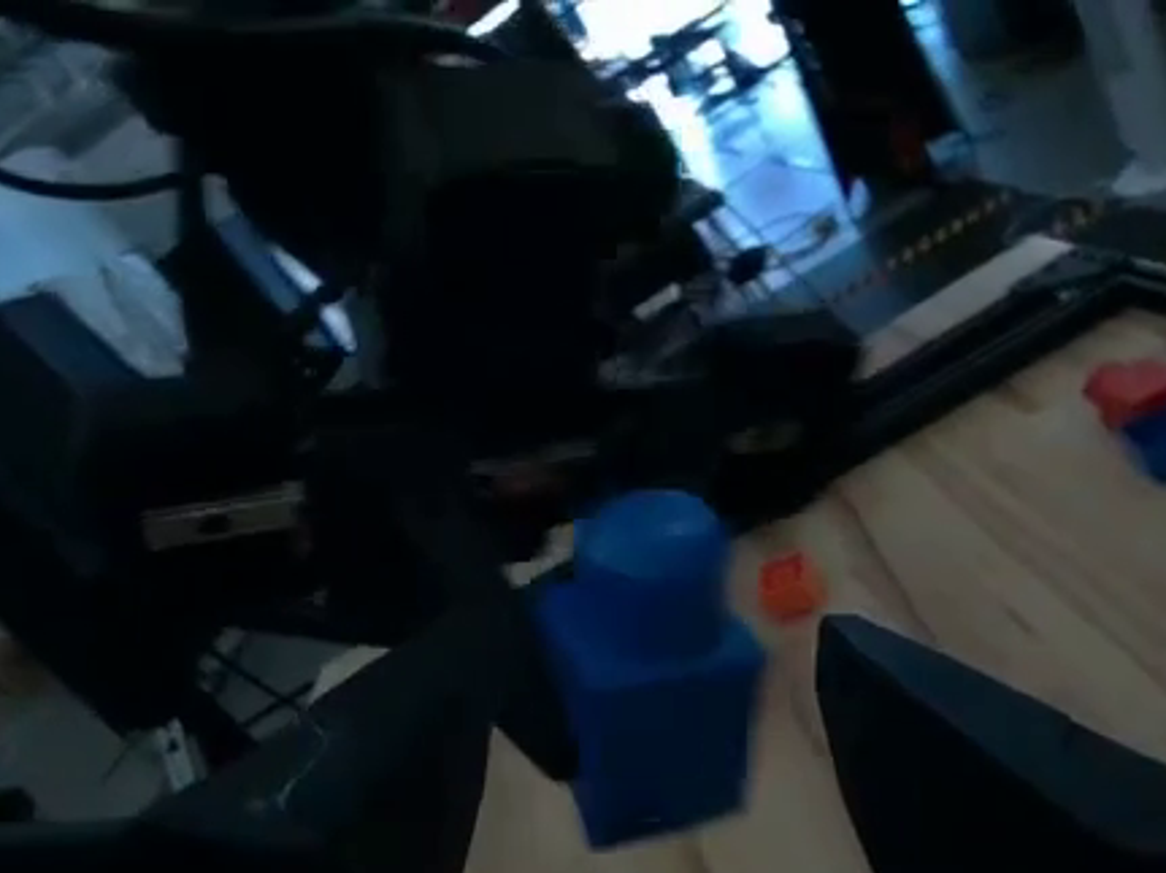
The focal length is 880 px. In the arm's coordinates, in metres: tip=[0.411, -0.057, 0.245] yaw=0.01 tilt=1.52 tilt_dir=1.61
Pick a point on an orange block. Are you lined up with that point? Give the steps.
Orange block: pixel (794, 593)
Spot straight below the gripper: below the picture
Error right in the picture: about -0.013 m
Error up in the picture: about 0.355 m
Picture right, in the arm's axes = (cos(yaw), sin(yaw)) = (cos(0.01), sin(0.01)) = (1.000, 0.010)
Picture up, in the arm's axes = (-sin(yaw), cos(yaw)) = (-0.010, 1.000)
Move = error right * picture right + error up * picture up = -0.013 * (1.000, 0.010) + 0.355 * (-0.010, 1.000) = (-0.017, 0.355) m
Target = tip + move = (0.411, -0.057) + (-0.017, 0.355) = (0.394, 0.298) m
Length of the move = sqrt((-0.017)^2 + 0.355^2) = 0.355 m
Lined up (within 0.02 m)? 0.355 >= 0.02, so no
